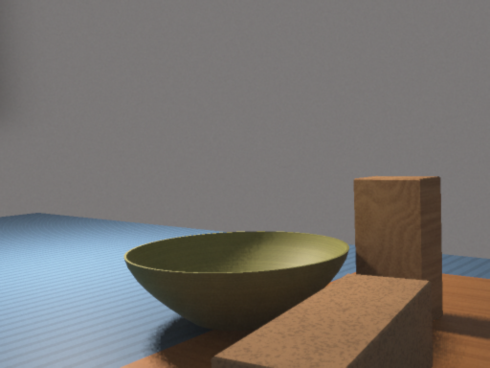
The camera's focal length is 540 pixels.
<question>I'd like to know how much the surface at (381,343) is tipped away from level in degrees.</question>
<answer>89</answer>
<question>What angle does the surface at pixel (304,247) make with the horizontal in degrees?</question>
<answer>59</answer>
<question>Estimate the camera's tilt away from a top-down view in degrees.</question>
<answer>87</answer>
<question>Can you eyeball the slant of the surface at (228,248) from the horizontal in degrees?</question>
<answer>56</answer>
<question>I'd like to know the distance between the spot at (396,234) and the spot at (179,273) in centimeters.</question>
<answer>14</answer>
